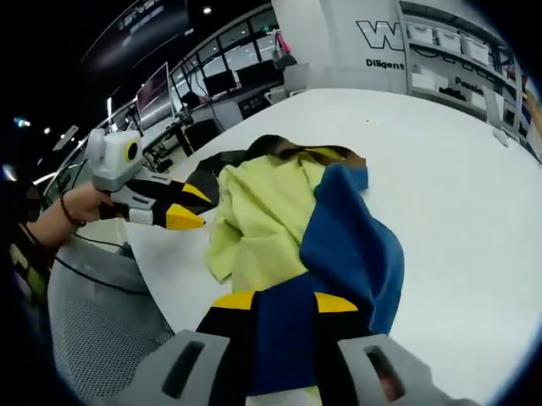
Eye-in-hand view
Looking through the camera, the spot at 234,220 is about 21 cm away.
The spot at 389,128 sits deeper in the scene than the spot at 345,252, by 21 cm.
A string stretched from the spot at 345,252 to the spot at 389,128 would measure 39 cm.
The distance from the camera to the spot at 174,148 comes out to 349 cm.
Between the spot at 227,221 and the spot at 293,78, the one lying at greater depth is the spot at 293,78.
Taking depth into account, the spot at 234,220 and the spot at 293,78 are 232 cm apart.
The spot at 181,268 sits 21 cm from the camera.
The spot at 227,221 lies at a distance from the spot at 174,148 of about 436 cm.
